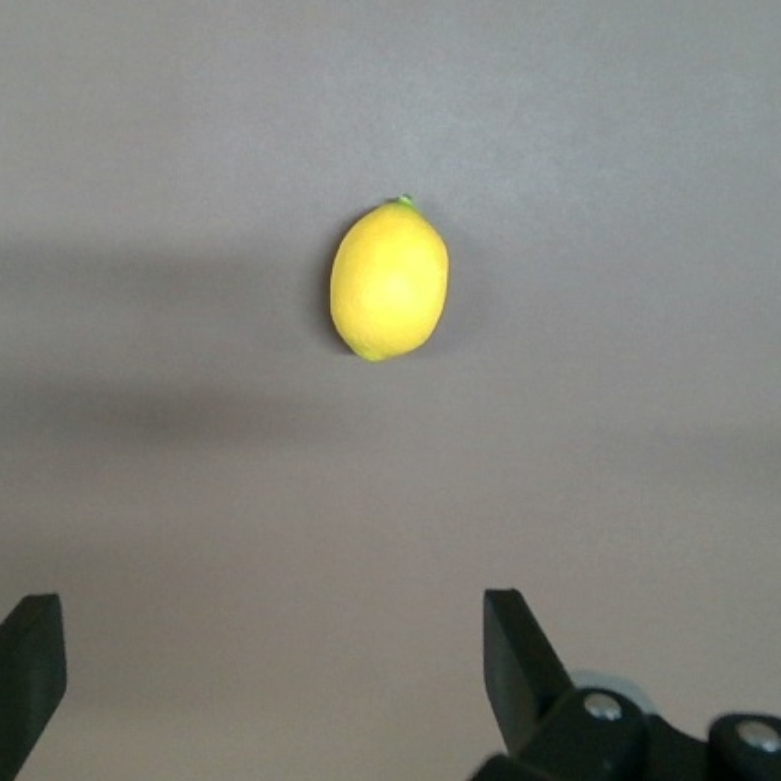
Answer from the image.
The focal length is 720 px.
(1) how far forward must the claw go to be level with the lemon
[millimetres]
Solution: Roughly 219 millimetres.
(2) In tool terms, how much left/right and up/down until the tool tip points at the lemon, in millimetres?
Solution: Right 48 millimetres, up 68 millimetres.
